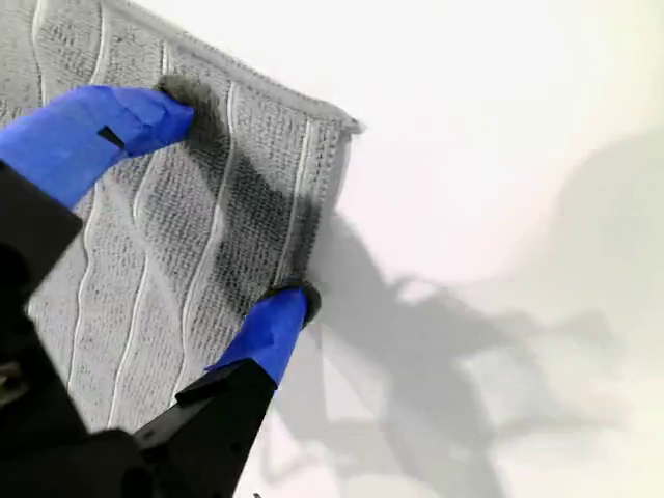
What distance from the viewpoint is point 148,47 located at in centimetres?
13.8

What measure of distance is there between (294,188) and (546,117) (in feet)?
0.213

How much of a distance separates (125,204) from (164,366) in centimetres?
6.1

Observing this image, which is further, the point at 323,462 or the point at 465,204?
the point at 323,462

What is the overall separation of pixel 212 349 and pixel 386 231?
7.8 cm

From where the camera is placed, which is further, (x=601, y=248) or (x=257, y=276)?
(x=257, y=276)

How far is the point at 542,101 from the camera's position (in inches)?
3.94

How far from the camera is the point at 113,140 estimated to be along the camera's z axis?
4.01 inches

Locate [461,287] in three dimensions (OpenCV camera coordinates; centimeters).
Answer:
(3.2, 1.0, 12.0)

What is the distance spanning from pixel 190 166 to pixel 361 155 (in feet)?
0.186

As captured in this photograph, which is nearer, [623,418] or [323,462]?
[623,418]

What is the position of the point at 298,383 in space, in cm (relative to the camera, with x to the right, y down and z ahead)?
(-1.2, 4.3, 15.0)

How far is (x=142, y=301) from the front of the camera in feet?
0.558

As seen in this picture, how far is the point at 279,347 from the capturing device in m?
0.119

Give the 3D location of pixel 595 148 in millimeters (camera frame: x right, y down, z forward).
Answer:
(54, -21, 99)

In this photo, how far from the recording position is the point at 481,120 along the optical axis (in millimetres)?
106

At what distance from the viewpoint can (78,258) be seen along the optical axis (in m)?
0.177

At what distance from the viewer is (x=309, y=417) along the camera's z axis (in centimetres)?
15.2

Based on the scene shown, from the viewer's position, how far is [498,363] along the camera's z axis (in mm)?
121

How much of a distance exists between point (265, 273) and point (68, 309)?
3.80 inches

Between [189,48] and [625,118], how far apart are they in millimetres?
110
